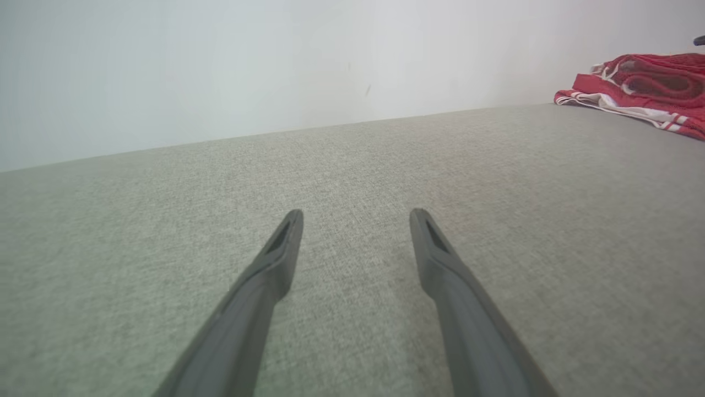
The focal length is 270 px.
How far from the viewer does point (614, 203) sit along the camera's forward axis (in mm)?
155

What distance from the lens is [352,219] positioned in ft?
0.45

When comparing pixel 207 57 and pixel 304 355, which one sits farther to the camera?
pixel 207 57

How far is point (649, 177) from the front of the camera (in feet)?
0.60

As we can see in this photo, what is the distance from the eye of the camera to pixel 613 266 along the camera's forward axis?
11.5 centimetres

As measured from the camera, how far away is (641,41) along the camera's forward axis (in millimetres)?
630

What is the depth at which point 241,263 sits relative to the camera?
0.11m

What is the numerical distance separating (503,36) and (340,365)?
0.63 m

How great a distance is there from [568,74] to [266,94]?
2.251ft

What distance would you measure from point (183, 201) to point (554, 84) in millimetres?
787

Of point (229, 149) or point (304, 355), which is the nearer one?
point (304, 355)

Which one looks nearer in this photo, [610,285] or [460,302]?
[460,302]

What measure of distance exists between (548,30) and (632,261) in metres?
0.63

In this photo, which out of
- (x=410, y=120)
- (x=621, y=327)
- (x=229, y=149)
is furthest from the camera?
(x=410, y=120)

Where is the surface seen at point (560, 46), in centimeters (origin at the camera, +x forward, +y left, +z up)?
(55.5, -45.0, 35.5)

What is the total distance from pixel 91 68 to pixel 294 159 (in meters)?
0.33

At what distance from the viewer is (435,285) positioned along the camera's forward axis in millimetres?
84

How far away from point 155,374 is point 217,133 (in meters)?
0.39

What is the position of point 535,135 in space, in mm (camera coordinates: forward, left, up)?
(245, -171, 70)

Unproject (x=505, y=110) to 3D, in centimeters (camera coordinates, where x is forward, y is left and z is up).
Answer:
(33.3, -19.4, 12.6)

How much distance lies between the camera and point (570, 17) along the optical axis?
0.53 meters

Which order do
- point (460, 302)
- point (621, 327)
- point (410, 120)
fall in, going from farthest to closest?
point (410, 120) > point (621, 327) > point (460, 302)

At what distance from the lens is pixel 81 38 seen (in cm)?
29.0
